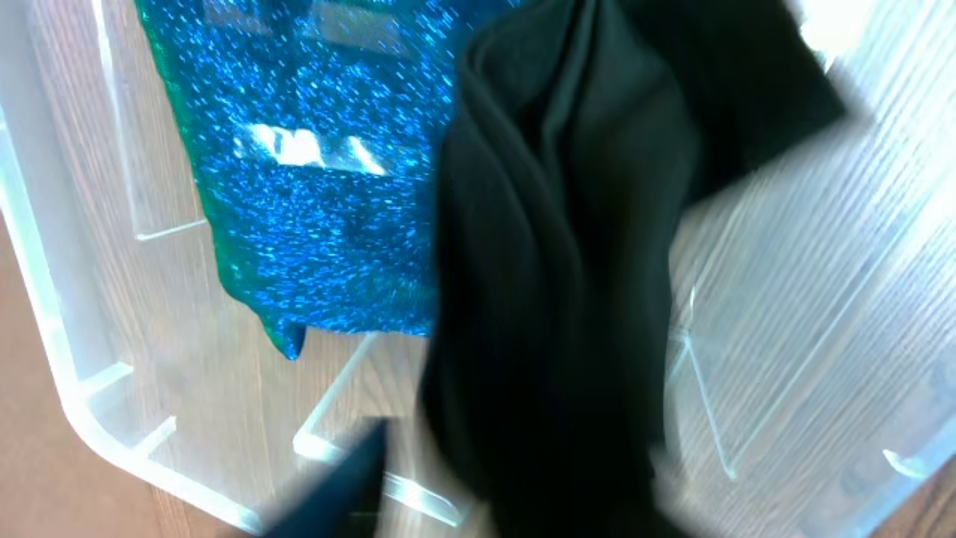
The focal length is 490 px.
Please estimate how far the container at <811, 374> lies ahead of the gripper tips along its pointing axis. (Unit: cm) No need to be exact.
12 cm
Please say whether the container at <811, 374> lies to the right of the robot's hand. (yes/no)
yes
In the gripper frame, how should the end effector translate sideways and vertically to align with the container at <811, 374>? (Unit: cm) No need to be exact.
right 16 cm, down 8 cm
